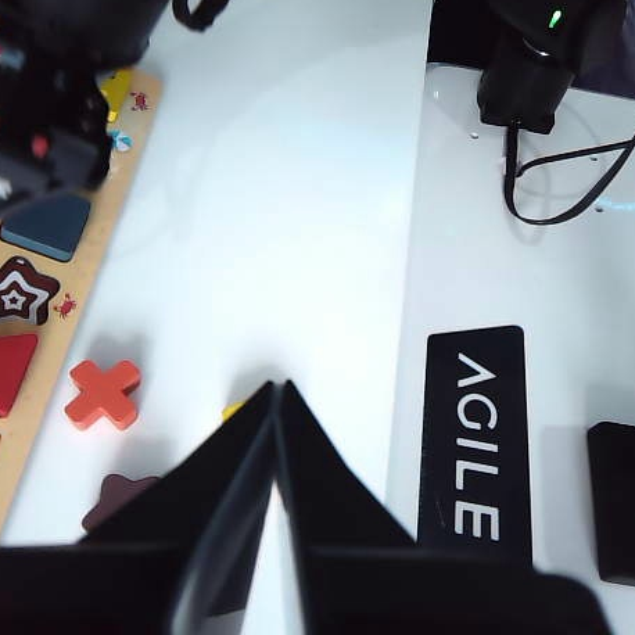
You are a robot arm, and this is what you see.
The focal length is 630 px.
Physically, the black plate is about 172 mm in length.
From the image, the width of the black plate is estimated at 84 mm.
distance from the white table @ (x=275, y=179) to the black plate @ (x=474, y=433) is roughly 252 mm
